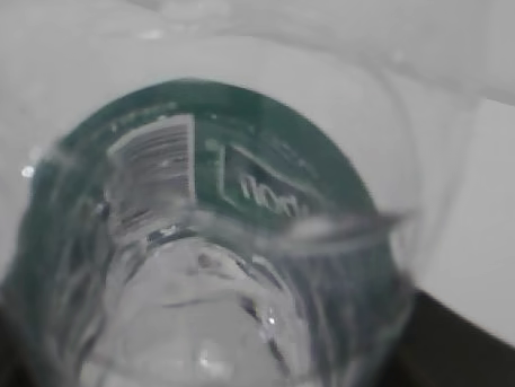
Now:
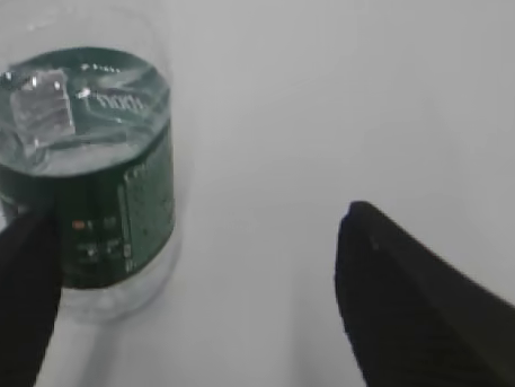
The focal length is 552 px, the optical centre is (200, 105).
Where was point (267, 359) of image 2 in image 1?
out of view
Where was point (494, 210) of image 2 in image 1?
out of view
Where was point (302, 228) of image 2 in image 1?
out of view
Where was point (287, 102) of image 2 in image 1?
hidden
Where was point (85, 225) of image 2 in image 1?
moved
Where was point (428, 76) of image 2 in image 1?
out of view
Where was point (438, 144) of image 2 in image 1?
out of view
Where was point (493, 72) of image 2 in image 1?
out of view
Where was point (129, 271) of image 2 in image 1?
out of view
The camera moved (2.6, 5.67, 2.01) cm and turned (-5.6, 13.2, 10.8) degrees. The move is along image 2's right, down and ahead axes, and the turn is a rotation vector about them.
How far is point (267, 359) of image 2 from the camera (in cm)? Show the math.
Match in image 1: out of view, so can't triangulate
Depth by eye: about 17.6 cm
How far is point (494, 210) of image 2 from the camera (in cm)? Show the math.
Match in image 1: out of view, so can't triangulate
Depth by eye: about 22.6 cm
